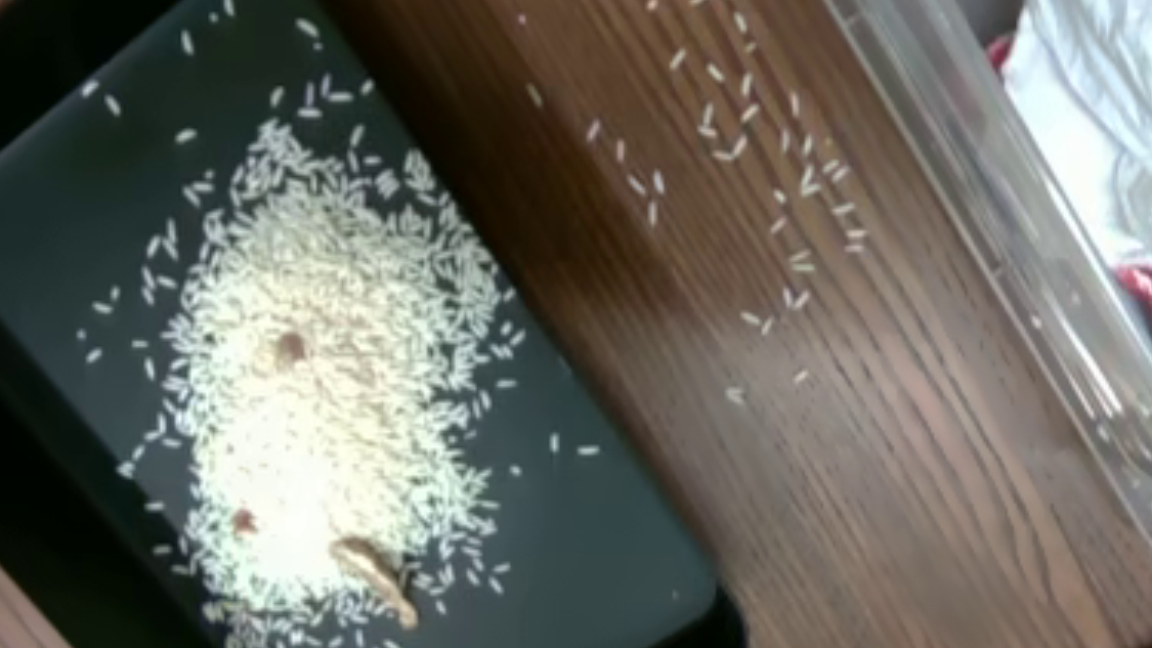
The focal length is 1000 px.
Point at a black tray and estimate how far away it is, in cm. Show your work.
Position in the image: (609, 637)
Edges: (51, 620), (483, 246)
Size in the image = √((483 - 51)² + (620 - 246)²) = 571 px
True size ≈ 18.2 cm
Depth = focal length · true size / size in the image = 1000 · 18.2 / 571 = 31.9 cm
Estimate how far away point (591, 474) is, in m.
0.33
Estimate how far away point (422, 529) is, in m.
0.34
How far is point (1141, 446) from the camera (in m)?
0.31
